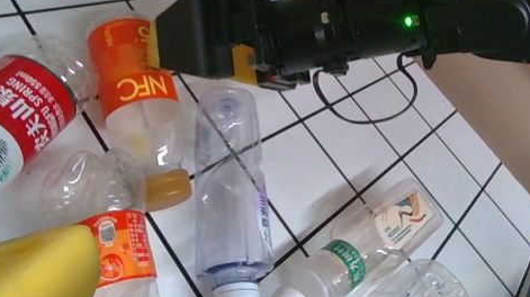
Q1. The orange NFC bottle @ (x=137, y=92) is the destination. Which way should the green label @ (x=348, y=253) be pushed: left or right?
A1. left

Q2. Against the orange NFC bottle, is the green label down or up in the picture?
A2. down

